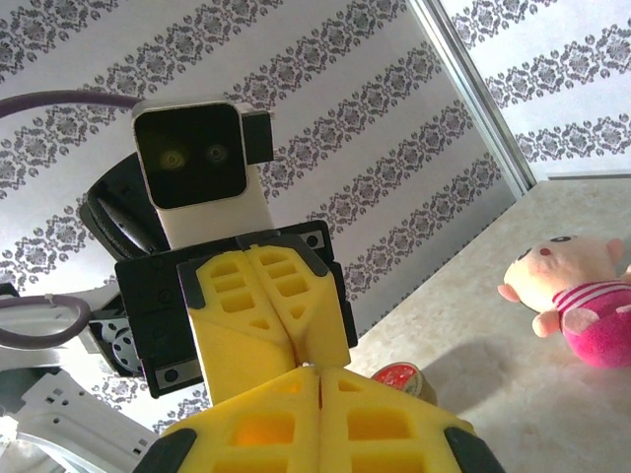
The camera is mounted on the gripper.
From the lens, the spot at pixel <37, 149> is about 62.7 centimeters away.
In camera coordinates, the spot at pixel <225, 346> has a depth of 11.6 centimeters.
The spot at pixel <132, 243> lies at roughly 23.6 centimeters from the camera.
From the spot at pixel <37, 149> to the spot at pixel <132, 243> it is 54.1 centimeters.
